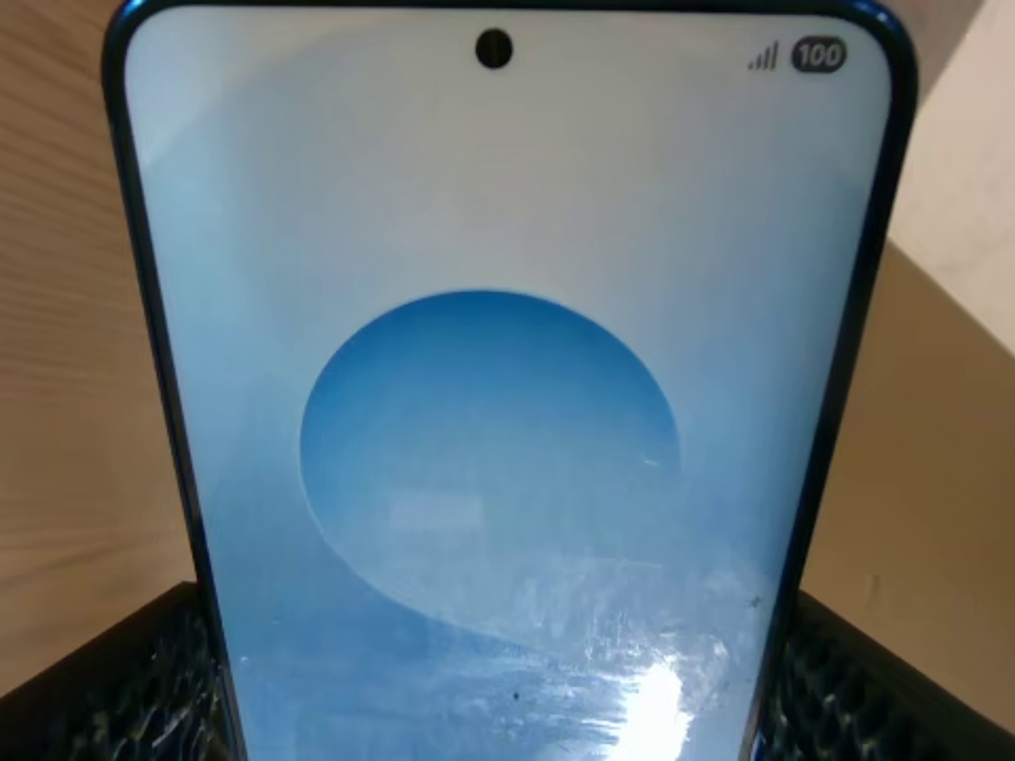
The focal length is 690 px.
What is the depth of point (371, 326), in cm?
7.2
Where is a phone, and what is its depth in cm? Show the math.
Position in the image: (508, 218)
Endpoints: (161, 380), (846, 380)
Size in the image = 846 - 161 = 685 px
Real size ≈ 7.3 cm
Distance = focal length * real size / size in the image = 690 * 7.3 / 685 = 7.4 cm
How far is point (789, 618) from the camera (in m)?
0.085
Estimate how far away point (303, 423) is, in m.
0.076
